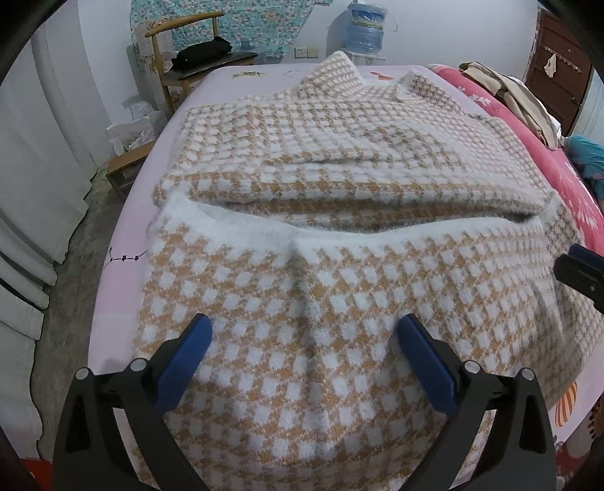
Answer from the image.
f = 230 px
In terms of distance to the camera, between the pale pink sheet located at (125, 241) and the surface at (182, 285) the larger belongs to the pale pink sheet located at (125, 241).
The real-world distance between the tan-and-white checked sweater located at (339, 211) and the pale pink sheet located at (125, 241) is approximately 17 centimeters.
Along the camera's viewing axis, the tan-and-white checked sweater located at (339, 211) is 13 centimeters out.
